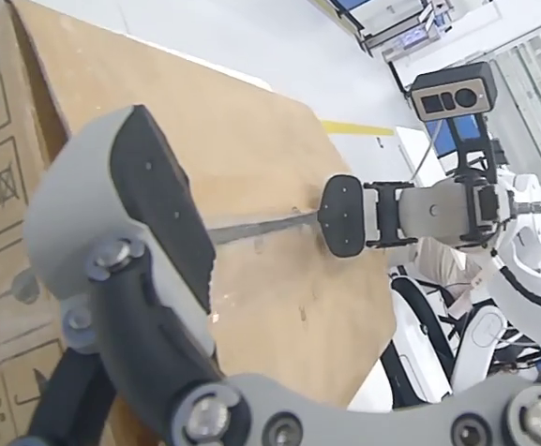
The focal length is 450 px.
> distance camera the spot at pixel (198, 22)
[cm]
about 206.9 cm
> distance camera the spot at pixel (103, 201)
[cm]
about 8.5 cm
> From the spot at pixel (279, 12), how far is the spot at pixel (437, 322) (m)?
about 2.437 m
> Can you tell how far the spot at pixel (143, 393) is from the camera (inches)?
about 2.9 in
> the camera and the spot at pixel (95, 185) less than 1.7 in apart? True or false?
false
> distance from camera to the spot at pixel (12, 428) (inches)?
about 7.7 in
